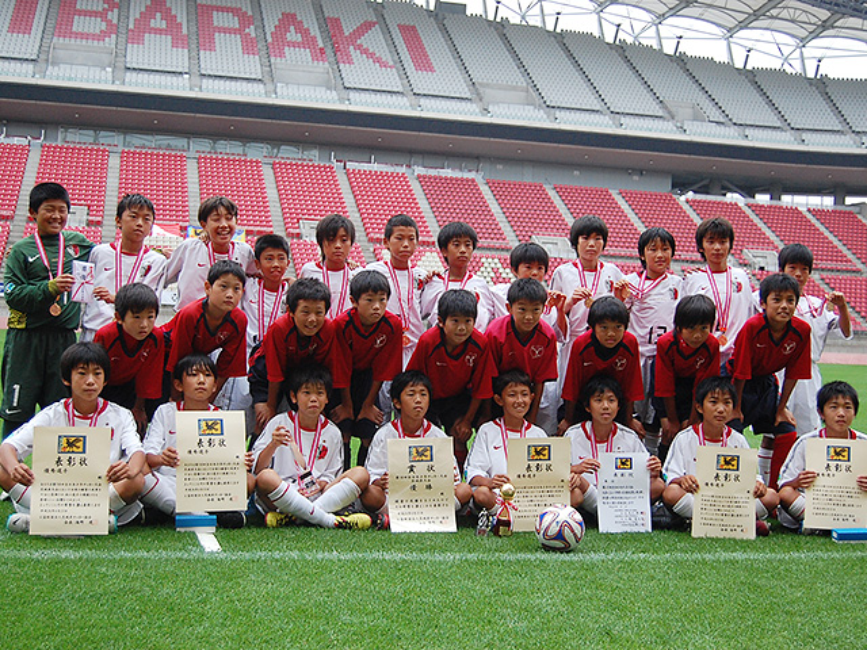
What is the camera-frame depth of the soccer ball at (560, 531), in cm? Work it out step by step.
Opposite edges: (535, 528), (585, 529)
Actual span across the line of sight ≈ 26.5 cm
Apparent span = √((585 − 535)² + (529 − 528)²) = 50 px
Focal length ≈ 690 px
Distance = focal length × actual span ÷ apparent span = 690 × 26.5 ÷ 50 = 365.7 cm
